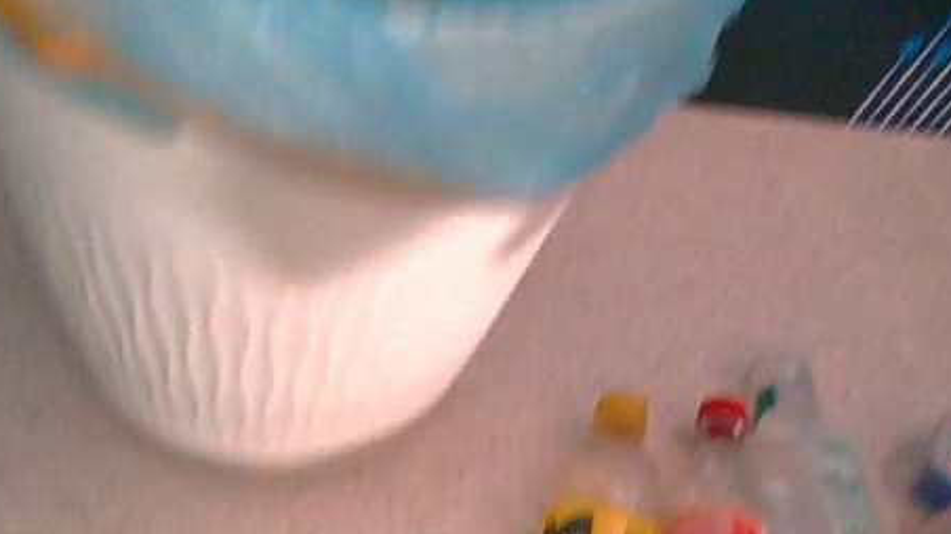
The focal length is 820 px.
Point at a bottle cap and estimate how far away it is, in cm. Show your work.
Pixel: (623, 411)
Edge pixels: (594, 417), (646, 417)
Apparent span = 646 − 594 = 52 px
Real span ≈ 3.0 cm
Depth = focal length × real span ÷ apparent span = 820 × 3.0 ÷ 52 = 47.3 cm
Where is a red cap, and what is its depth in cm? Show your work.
Pixel: (722, 417)
Edge pixels: (697, 417), (750, 417)
Apparent span = 750 − 697 = 53 px
Real span ≈ 3.1 cm
Depth = focal length × real span ÷ apparent span = 820 × 3.1 ÷ 53 = 48.0 cm
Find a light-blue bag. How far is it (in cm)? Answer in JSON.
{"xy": [478, 36], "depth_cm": 18.3}
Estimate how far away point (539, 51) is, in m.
0.19
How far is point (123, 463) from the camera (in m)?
0.41
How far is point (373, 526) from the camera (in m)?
0.43
